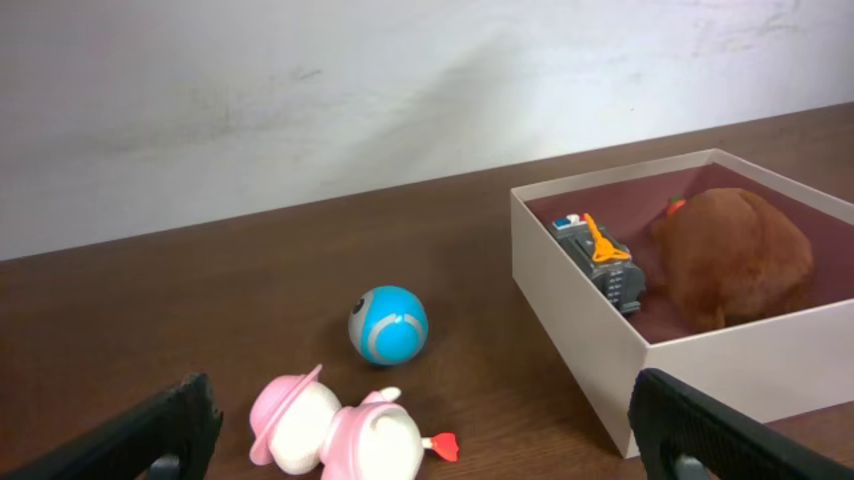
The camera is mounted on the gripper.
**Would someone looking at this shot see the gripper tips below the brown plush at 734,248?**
Yes.

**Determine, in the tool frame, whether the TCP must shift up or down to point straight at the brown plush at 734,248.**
Down.

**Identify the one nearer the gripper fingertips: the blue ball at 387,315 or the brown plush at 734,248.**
The blue ball.

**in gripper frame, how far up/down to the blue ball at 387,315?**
Down: 109 mm.

